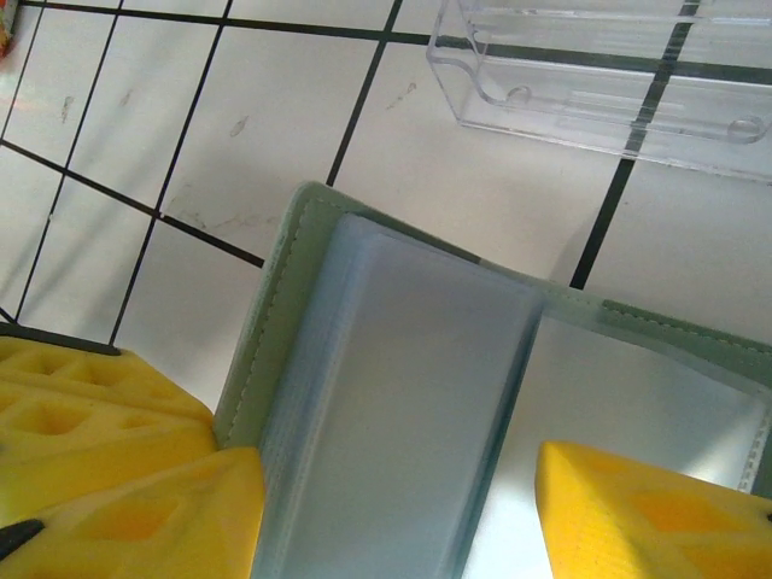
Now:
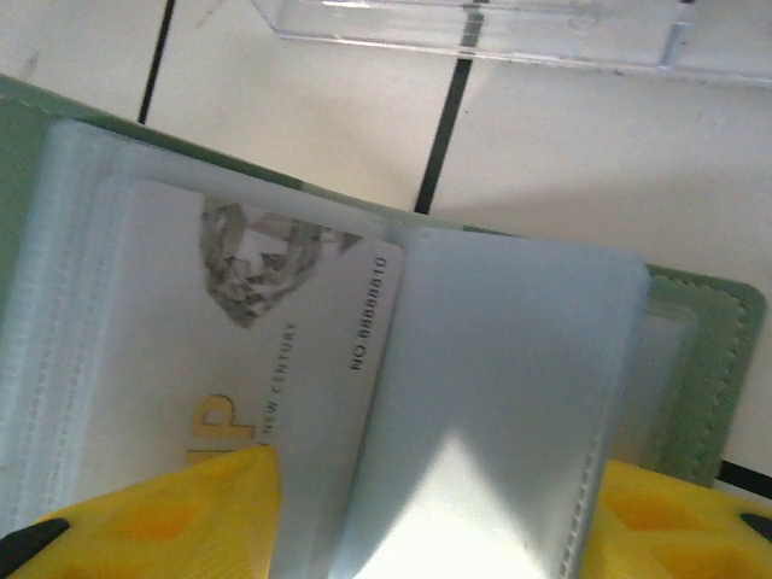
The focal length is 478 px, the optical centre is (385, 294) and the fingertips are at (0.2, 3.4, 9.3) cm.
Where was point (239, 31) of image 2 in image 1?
[425, 117]
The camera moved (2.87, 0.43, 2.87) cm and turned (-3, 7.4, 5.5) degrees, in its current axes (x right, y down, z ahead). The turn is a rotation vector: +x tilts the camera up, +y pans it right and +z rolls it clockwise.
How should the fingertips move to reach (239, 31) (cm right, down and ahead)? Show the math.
Match in image 1: (425, 117)
Lens distortion: small
Without the rotation = (425, 117) rotated by (3, -7.4, -5.5) degrees = (345, 88)
Shift in x = 345 − 239 = 106 px
Pixels from centre = 345 − 385 = -40 px
Depth = (focal length × move right − pixels from centre × move ahead) ÷ shift = (478 × 2.87 − (-40) × 2.87) ÷ 106 = (1371.86 − (-114.8)) ÷ 106 = 1486.66 ÷ 106 = 14.0 cm
Right of the camera = (x − centre x) × depth ÷ focal length = (239 − 385) × 14.0 ÷ 478 = -4.3 cm
Down from the camera = (y − centre y) × depth ÷ focal length = (31 − 294) × 14.0 ÷ 478 = -7.7 cm
Offset = (right, down, depth) − fingertips = (-4.3, -7.7, 14.0) − (0.2, 3.4, 9.3) = (-4.5, -11.1, 4.7) cm
If I closed now, would that point be between the fingertips? no
